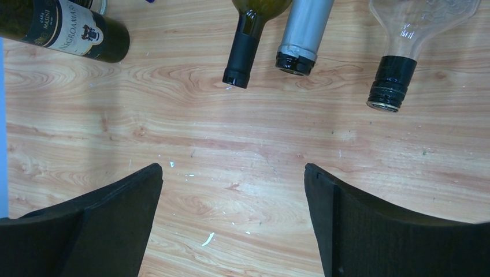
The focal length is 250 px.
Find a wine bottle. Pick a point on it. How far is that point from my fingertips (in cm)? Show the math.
Where the fingertips would meet: at (232, 169), depth ≈ 14.9 cm
Wine bottle: at (310, 11), depth ≈ 16.9 cm
Forward = object depth - fingertip depth = 16.9 - 14.9 = 2.0 cm
Right of the fingertips ≈ 5.2 cm
Down from the fingertips ≈ -10.6 cm
Straight-line distance = √(forward² + right² + down²) = √(2.0² + 5.2² + (-10.6)²) = 12.0 cm
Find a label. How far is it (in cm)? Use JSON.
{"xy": [67, 30], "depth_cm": 33.4}
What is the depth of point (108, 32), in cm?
39.4
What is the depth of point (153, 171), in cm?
13.4
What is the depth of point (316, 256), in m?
0.34
